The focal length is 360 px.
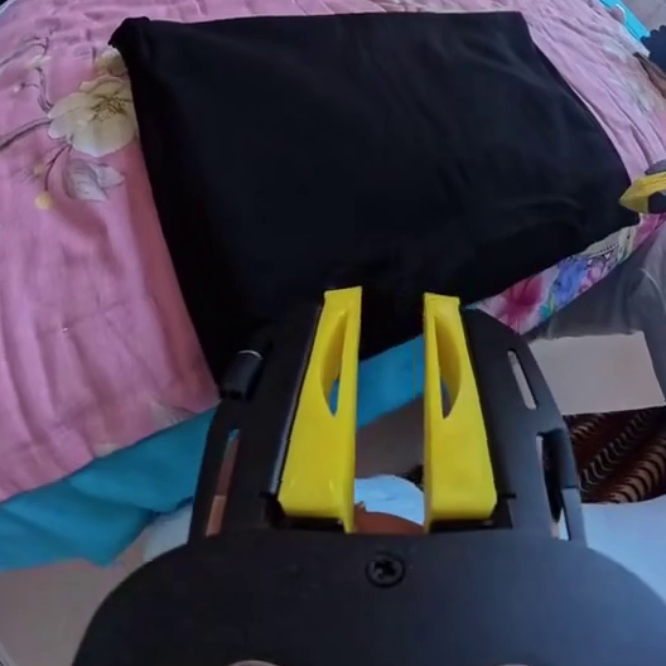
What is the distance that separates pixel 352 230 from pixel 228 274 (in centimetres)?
8.2

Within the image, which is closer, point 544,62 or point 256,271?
point 256,271

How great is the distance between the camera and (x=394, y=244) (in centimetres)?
22.8

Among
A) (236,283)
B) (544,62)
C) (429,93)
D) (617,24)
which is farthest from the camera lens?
(617,24)

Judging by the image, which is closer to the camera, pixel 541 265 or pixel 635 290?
pixel 541 265

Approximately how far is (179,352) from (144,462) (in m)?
0.07

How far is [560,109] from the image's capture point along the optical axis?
28.8cm

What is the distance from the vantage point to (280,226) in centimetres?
21.1

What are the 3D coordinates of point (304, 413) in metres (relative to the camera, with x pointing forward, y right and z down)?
(0.082, -0.007, 0.018)

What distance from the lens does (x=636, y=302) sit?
1.299ft

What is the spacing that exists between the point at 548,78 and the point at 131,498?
568 mm

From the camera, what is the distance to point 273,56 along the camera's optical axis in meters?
0.23

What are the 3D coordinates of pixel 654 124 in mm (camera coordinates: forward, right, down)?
(358, 523, -341)

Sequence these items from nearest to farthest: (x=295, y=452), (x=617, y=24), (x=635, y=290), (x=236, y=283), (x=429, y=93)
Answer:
(x=295, y=452) < (x=236, y=283) < (x=429, y=93) < (x=635, y=290) < (x=617, y=24)

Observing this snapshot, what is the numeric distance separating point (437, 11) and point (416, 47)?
13.9 centimetres

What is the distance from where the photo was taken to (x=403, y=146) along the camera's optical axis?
240 millimetres

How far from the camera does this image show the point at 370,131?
23.6 cm

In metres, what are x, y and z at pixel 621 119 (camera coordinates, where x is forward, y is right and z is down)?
(0.332, 0.402, -0.301)

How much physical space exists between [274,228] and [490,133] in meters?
0.21

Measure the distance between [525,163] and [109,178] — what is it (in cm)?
33.6

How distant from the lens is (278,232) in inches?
8.27

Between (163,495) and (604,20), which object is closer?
(163,495)

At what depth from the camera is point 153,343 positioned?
194 mm
